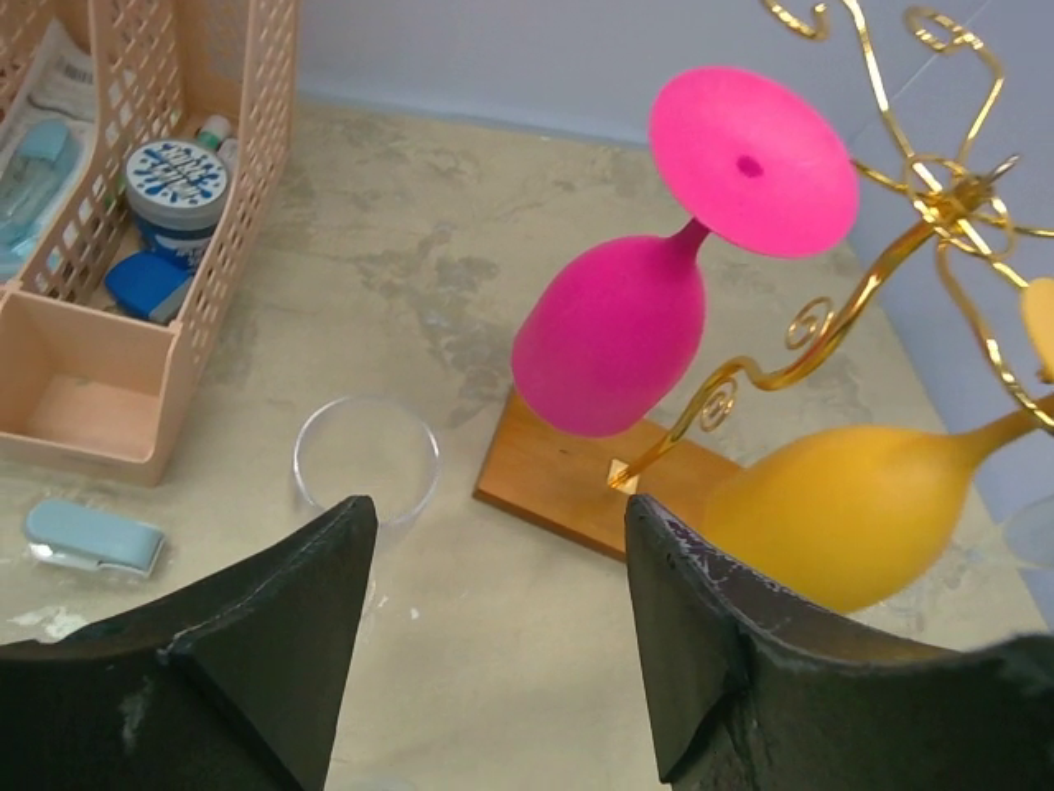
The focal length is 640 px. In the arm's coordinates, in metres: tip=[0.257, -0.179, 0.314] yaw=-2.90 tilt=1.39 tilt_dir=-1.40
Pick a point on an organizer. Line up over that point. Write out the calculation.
Organizer: at (96, 383)
Going straight down, the gripper lands at: (346, 681)
Error right in the image ≈ -0.183 m
Error up in the image ≈ 0.168 m
Image right, in the arm's axes = (cos(yaw), sin(yaw)) = (cos(-2.90), sin(-2.90)) = (-0.971, -0.239)
Image up, in the arm's axes = (-sin(yaw), cos(yaw)) = (0.239, -0.971)
Move = error right · image right + error up · image up = -0.183 · (-0.971, -0.239) + 0.168 · (0.239, -0.971) = (0.218, -0.119) m
Goal = tip + move = (0.257, -0.179) + (0.218, -0.119) = (0.475, -0.298) m
Distance to move = √(0.218² + (-0.119)²) = 0.248 m
Lined up before moving (within 0.02 m)? 0.248 ≥ 0.02, so no
